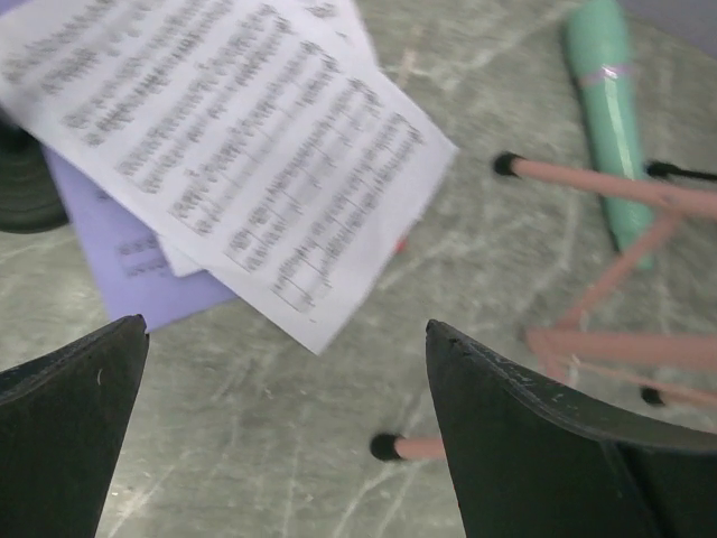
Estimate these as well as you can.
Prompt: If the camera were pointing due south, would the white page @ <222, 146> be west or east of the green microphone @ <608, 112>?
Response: east

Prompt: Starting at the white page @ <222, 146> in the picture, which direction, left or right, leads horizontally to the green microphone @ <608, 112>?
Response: right

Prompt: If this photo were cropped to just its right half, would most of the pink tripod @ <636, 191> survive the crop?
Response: yes

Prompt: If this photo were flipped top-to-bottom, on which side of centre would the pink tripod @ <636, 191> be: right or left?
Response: right

